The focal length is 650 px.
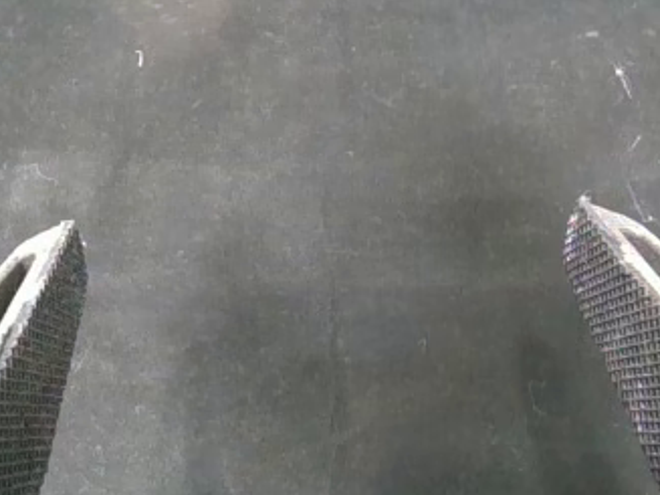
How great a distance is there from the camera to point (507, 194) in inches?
8.83

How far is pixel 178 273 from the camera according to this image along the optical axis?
8.26 inches

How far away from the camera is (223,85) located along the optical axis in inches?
9.28

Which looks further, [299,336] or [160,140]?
[160,140]

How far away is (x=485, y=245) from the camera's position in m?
0.217

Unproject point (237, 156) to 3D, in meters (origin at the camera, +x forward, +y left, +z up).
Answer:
(0.226, 0.033, 0.032)

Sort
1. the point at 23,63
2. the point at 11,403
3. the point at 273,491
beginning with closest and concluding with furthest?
the point at 11,403
the point at 273,491
the point at 23,63

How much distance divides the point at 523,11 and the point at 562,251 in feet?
0.315

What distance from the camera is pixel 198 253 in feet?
0.698

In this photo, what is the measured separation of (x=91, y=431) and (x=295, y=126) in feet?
0.399

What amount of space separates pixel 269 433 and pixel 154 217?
8.1 centimetres

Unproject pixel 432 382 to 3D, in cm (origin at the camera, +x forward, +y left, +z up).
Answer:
(20.1, -3.1, -4.1)

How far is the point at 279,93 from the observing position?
0.772 feet

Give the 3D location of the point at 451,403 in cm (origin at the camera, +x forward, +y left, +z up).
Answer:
(19.9, -3.6, -4.7)

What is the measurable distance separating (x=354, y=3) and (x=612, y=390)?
0.534 feet

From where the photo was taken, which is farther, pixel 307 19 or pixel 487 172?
pixel 307 19

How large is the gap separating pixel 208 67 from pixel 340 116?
0.052 meters

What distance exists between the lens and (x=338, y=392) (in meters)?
0.199

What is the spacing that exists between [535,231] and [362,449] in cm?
9.1

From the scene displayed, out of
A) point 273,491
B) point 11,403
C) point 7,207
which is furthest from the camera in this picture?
point 7,207

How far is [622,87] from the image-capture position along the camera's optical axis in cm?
24.1

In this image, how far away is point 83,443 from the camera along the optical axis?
0.622 ft
